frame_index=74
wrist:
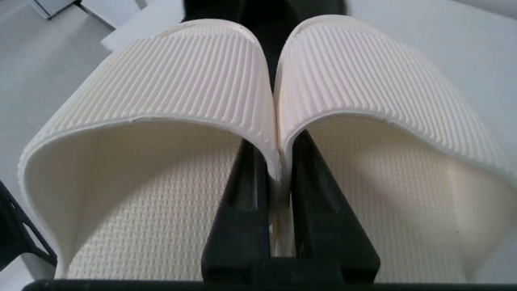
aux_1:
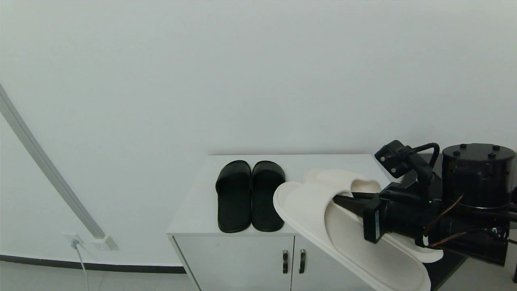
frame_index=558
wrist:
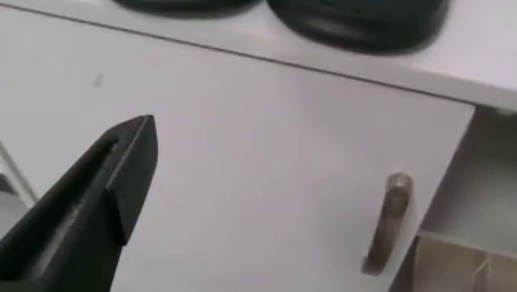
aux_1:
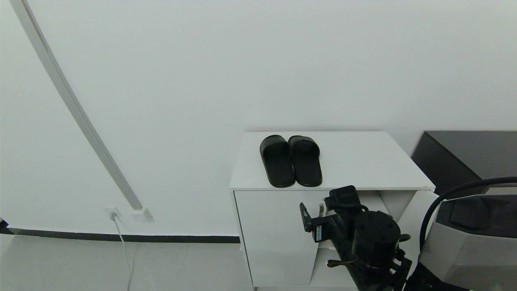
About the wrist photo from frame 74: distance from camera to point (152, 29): 16.6 inches.
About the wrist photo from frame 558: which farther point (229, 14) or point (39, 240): Point (229, 14).
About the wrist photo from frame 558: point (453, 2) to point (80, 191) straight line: 9.2 inches.
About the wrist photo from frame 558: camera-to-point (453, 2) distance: 10.4 inches.
